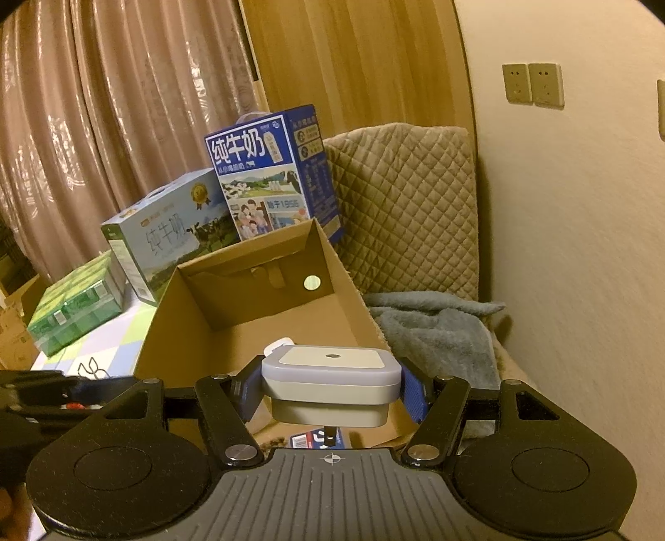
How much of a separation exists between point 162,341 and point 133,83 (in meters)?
1.512

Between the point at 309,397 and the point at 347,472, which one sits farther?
the point at 309,397

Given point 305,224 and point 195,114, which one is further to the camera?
point 195,114

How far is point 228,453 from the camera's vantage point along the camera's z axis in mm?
56

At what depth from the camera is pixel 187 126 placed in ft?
3.987

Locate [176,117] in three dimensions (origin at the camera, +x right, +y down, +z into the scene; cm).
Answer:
(-72.3, -80.2, 116.8)

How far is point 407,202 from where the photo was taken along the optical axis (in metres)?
0.677

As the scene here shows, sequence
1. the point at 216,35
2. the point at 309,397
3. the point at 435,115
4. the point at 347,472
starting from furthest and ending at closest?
1. the point at 216,35
2. the point at 435,115
3. the point at 309,397
4. the point at 347,472

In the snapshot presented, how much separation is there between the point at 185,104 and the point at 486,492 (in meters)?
1.602

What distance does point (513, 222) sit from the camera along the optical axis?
2.194ft

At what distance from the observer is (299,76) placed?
549mm

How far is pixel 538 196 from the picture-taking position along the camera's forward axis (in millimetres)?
545

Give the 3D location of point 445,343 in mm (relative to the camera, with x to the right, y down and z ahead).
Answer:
(245, 117, 634)

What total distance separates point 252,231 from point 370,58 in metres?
0.473

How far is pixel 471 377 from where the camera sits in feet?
1.955

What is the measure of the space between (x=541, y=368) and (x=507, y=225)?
39.1 centimetres

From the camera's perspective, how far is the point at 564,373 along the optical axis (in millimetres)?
579
